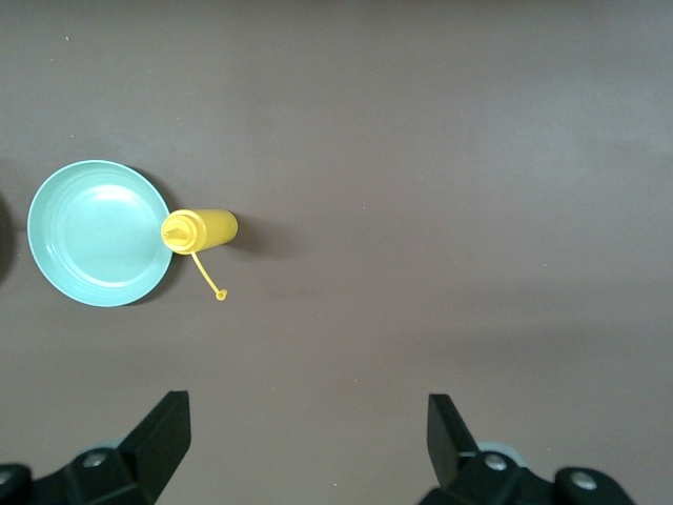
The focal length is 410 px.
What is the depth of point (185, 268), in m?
0.573
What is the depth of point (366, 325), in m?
0.581
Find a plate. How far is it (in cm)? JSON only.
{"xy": [97, 215], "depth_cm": 55.8}
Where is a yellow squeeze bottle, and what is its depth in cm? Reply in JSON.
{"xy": [190, 231], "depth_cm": 41.8}
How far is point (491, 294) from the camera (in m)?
0.574
